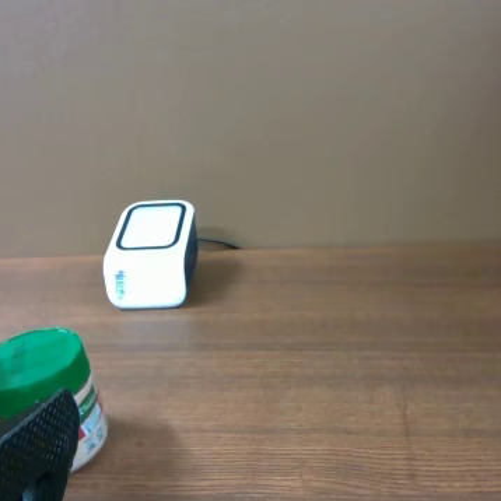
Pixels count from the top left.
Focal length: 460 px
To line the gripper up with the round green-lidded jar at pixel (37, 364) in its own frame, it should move 17 cm to the left and 12 cm down.
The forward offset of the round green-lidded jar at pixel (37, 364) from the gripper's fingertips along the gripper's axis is 16 cm.
